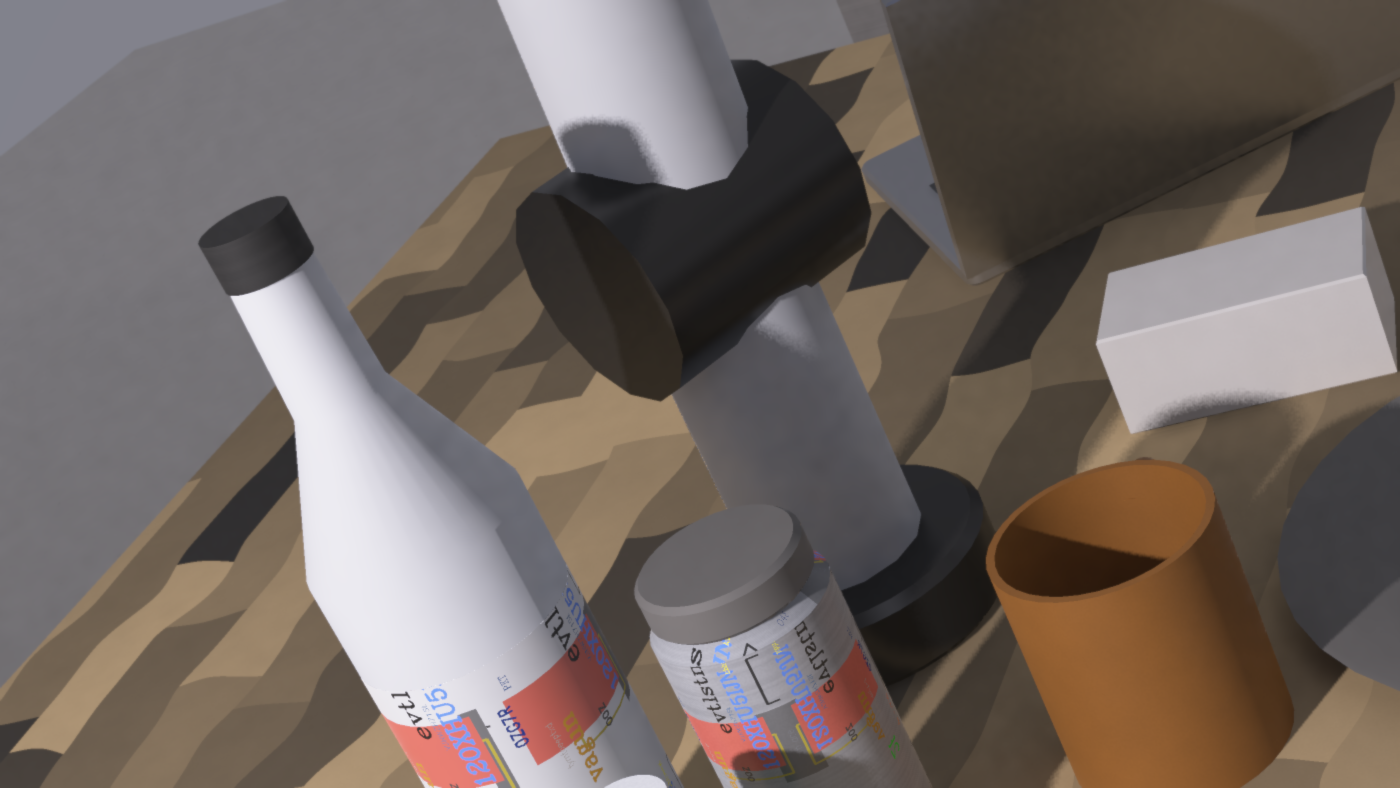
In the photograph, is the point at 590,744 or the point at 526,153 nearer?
the point at 590,744

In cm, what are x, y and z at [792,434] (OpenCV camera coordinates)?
(3.5, 1.5, 86.1)

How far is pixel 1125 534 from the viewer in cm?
79.1

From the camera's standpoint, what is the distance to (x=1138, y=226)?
3.756 ft

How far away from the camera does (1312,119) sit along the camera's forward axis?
1.16 metres

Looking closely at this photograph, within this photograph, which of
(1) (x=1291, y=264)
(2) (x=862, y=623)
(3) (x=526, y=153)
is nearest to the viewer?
(2) (x=862, y=623)

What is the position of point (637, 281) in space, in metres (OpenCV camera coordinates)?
(-0.022, -0.040, 0.807)

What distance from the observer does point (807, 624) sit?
70.6 centimetres

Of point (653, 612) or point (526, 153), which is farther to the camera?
point (526, 153)

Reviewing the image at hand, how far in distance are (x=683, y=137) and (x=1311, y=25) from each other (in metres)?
0.45

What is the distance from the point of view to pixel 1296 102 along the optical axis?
1.15 metres

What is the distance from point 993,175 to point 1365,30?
204 millimetres

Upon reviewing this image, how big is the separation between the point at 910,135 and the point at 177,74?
5057mm

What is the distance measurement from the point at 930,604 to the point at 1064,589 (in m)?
0.09

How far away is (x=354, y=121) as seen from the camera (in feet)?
16.27

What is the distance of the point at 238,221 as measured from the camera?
2.249 ft

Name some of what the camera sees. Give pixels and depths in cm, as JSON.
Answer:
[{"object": "mug", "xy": [1147, 641], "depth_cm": 72.3}, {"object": "block", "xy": [1248, 322], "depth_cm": 93.1}]

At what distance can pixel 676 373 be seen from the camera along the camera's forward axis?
82.6 centimetres
